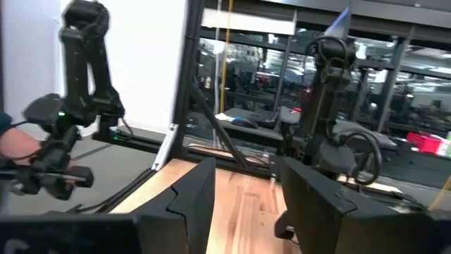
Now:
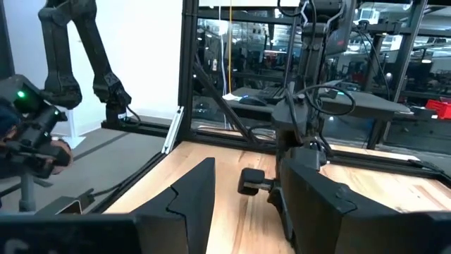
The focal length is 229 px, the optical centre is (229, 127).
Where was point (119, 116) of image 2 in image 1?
[111, 128]
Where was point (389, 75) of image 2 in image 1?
[373, 105]
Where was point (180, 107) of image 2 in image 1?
[174, 125]
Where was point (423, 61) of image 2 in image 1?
[407, 95]
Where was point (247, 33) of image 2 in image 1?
[241, 54]
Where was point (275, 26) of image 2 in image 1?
[269, 50]
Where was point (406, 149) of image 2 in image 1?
[389, 179]
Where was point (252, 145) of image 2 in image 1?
[242, 167]
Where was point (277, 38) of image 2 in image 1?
[270, 61]
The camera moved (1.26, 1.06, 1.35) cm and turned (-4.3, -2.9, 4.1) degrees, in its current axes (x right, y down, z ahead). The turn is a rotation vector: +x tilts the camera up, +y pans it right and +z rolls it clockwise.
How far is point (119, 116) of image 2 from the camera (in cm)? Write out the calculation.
Match in image 1: (111, 128)
Lens distortion: small
Corrected for the turn = (111, 128) rotated by (4.3, 2.9, -4.1) degrees = (125, 119)
Parallax in x = 125 - 119 = 6 px, too small to triangulate
Depth ≈ 74.3 cm
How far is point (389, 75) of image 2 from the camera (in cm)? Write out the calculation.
Match in image 1: (373, 105)
Lens distortion: small
Corrected for the turn = (373, 105) rotated by (4.3, 2.9, -4.1) degrees = (389, 75)
Parallax in x = 389 - 389 = 0 px, too small to triangulate
Depth ≈ 318.9 cm
